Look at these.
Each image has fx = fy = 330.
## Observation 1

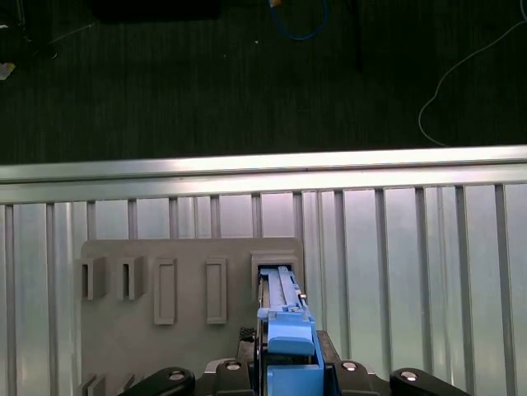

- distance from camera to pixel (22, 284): 307 millimetres.
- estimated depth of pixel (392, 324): 312 millimetres.
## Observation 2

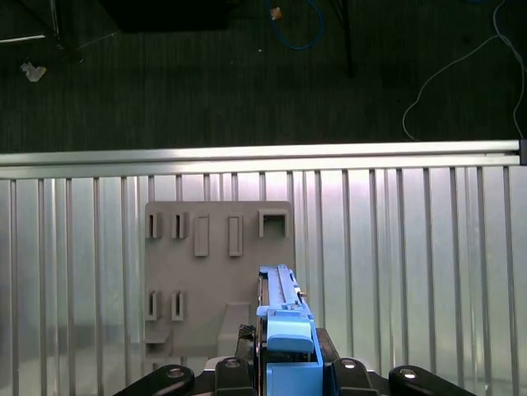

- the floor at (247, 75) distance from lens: 1295 millimetres.
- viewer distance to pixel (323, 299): 467 millimetres.
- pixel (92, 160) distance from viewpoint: 465 millimetres.
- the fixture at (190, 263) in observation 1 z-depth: 301 millimetres.
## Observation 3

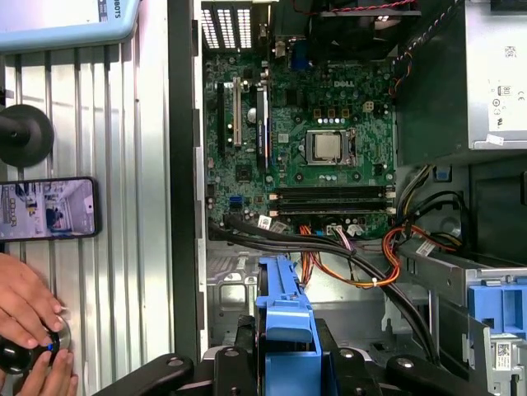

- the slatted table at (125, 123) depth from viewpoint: 434 millimetres.
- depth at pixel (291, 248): 350 millimetres.
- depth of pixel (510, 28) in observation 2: 1333 millimetres.
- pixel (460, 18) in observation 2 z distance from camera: 1325 millimetres.
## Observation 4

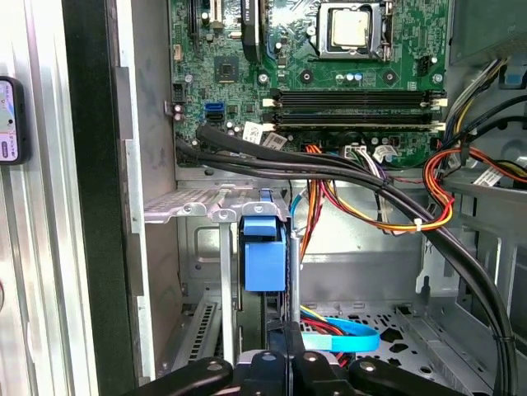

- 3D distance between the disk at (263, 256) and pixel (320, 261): 177 millimetres.
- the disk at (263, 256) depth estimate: 169 millimetres.
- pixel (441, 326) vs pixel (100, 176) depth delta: 159 millimetres.
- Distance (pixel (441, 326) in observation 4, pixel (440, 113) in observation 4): 197 millimetres.
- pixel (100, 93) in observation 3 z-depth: 433 millimetres.
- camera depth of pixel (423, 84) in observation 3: 359 millimetres.
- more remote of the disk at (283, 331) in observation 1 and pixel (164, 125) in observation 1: Pixel (164, 125) in observation 1.
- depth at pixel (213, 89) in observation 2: 1292 millimetres.
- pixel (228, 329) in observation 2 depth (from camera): 341 millimetres.
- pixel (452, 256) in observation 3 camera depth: 372 millimetres.
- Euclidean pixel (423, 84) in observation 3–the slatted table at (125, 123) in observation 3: 372 millimetres.
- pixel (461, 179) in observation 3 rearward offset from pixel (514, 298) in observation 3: 162 millimetres.
